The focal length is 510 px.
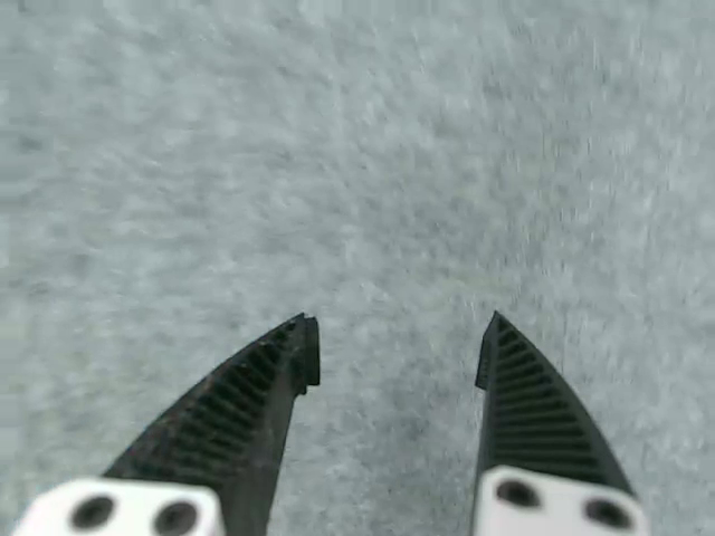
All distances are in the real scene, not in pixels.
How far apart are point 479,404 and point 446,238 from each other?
0.07 m

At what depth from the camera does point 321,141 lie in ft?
0.67

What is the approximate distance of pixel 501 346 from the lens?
0.12 metres

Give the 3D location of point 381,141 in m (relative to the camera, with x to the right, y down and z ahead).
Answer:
(0.013, -0.050, 0.210)

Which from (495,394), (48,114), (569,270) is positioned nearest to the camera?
(495,394)

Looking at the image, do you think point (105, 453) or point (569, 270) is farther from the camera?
point (569, 270)

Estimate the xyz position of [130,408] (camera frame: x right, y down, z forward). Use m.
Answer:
(-0.082, 0.055, 0.189)

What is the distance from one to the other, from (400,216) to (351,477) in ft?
0.36

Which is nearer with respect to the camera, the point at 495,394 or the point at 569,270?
the point at 495,394

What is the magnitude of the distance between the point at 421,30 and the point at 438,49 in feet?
0.03

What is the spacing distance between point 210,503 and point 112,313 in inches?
5.37

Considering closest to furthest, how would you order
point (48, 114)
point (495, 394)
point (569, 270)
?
point (495, 394), point (48, 114), point (569, 270)

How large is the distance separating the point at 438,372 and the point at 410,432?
0.03m

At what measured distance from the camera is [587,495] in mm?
74

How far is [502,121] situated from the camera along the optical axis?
0.22 m

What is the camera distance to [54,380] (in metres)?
0.18

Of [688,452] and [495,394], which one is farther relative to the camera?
[688,452]

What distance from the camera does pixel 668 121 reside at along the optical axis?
236mm

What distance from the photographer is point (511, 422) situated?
3.64 inches

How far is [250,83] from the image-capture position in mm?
201

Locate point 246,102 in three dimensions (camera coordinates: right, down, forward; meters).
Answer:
(-0.041, -0.063, 0.200)

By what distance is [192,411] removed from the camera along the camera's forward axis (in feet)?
0.31
